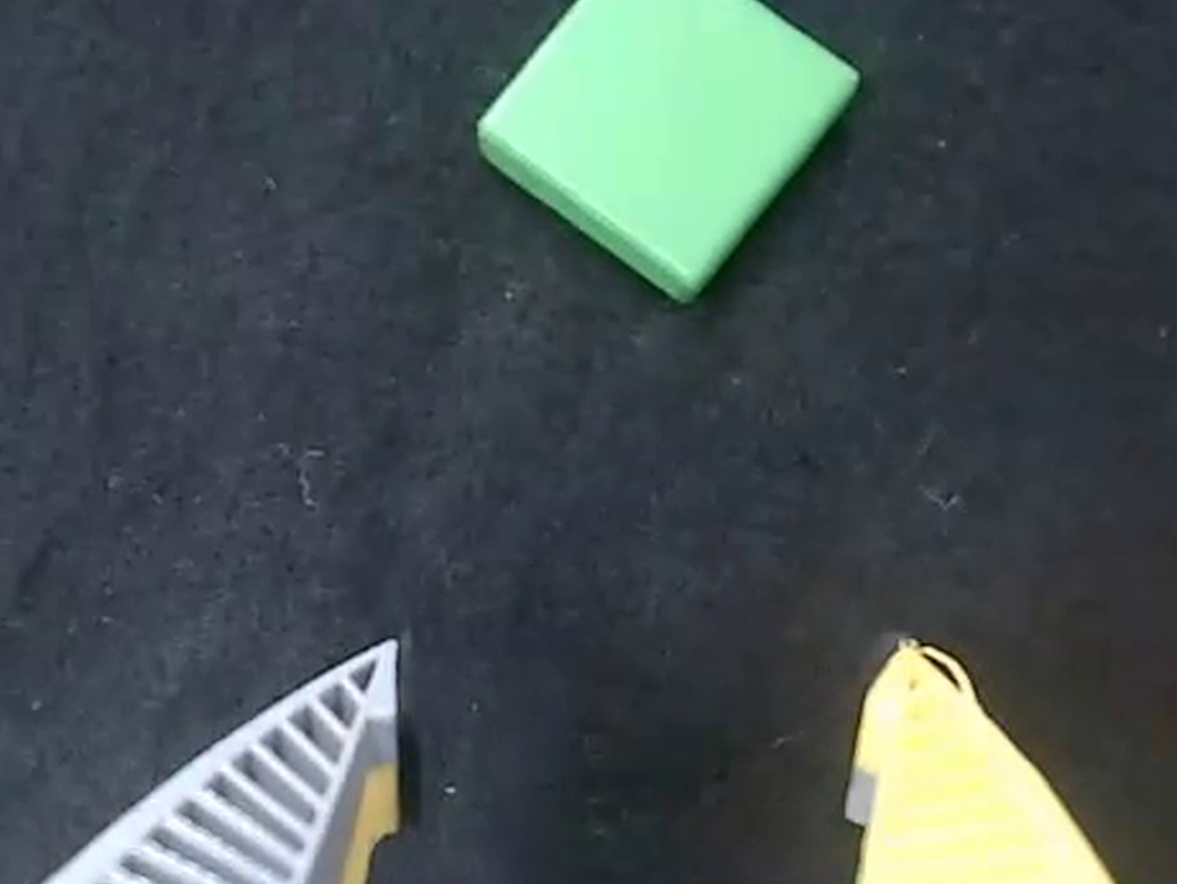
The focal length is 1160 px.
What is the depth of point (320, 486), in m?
0.15
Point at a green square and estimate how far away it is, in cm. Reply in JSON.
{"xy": [670, 111], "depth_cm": 15.0}
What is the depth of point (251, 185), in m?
0.16
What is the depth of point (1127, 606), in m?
0.14
